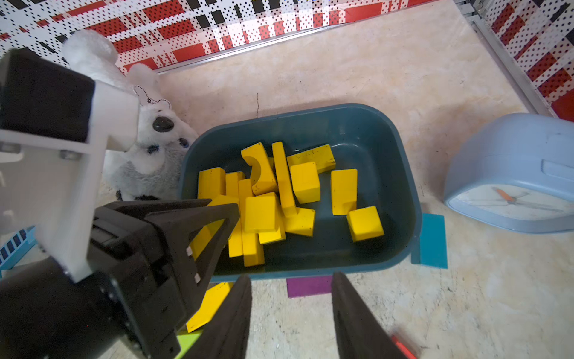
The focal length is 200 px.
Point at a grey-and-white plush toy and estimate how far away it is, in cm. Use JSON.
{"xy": [140, 171], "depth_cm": 22.5}
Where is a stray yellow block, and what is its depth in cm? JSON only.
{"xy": [363, 220], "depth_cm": 21.8}
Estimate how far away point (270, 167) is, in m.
0.244
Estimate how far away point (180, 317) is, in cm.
11.2
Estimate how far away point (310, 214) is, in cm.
24.2
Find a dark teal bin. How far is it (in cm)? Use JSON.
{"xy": [359, 132], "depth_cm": 25.9}
